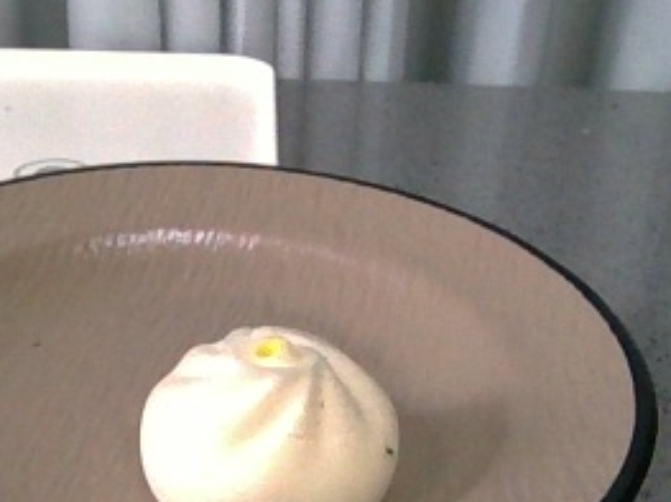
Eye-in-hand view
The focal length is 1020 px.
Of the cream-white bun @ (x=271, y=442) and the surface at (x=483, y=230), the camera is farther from the surface at (x=483, y=230).
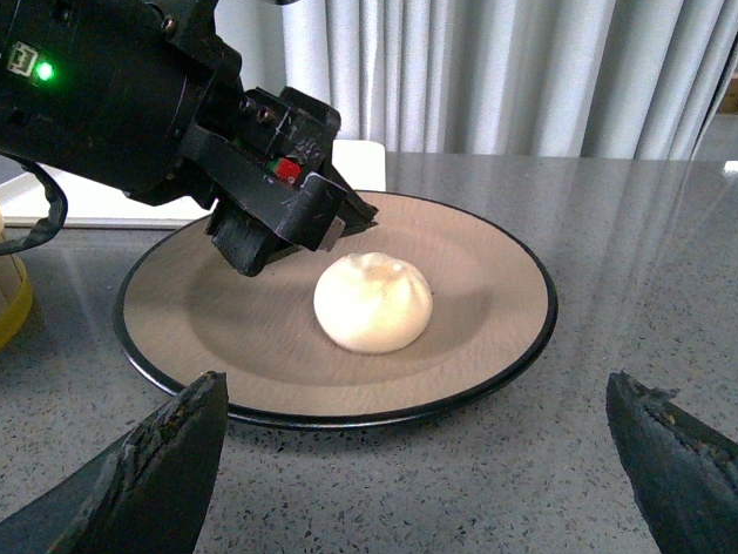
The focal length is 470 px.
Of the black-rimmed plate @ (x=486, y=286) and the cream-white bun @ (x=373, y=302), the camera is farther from the black-rimmed plate.
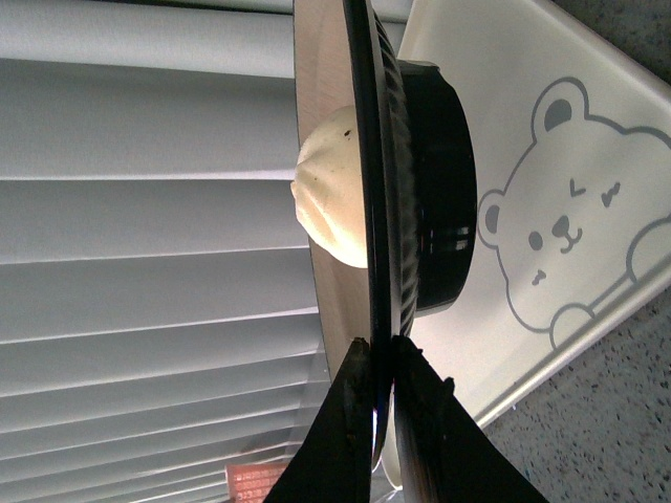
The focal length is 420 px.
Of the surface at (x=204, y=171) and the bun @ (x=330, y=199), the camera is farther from the surface at (x=204, y=171).
